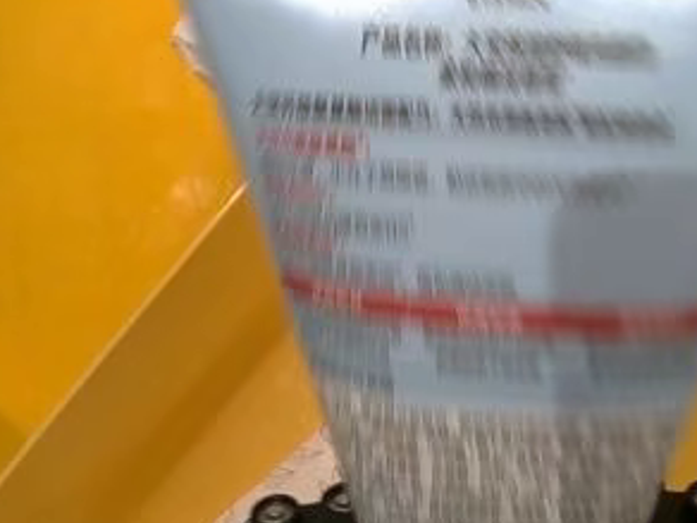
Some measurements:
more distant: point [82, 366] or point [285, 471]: point [82, 366]
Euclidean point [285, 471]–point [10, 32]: 20 cm
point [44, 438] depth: 24 cm
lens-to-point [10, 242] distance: 38 cm
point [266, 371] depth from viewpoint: 34 cm
